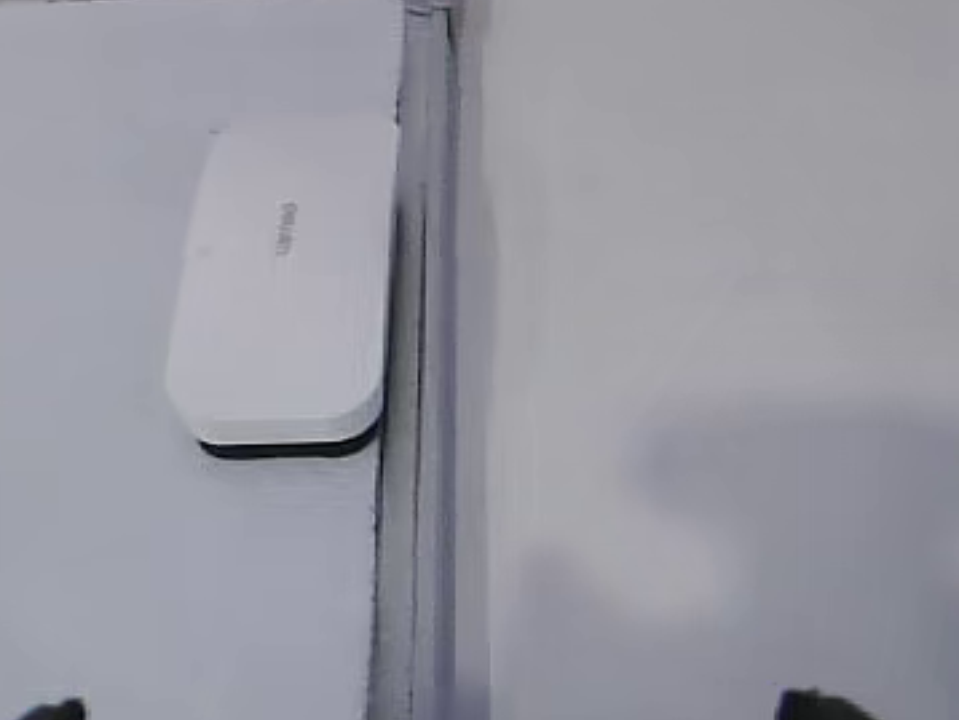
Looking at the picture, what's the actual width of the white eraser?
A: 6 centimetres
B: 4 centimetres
A
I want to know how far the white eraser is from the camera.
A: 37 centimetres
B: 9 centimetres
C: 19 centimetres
A
